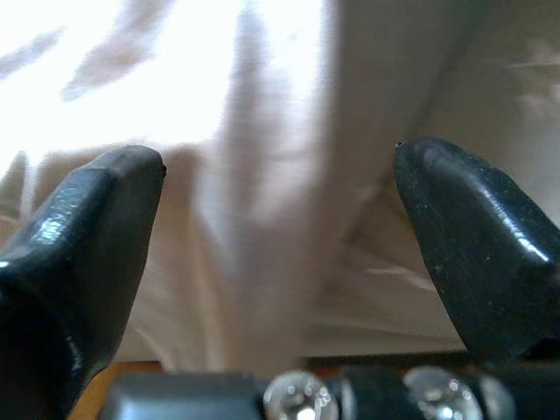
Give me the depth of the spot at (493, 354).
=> Approx. 6.4 centimeters.
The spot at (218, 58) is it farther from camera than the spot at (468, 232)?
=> Yes.
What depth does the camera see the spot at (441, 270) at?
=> Approx. 7.8 centimeters.
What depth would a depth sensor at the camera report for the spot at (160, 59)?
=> Approx. 11.0 centimeters.
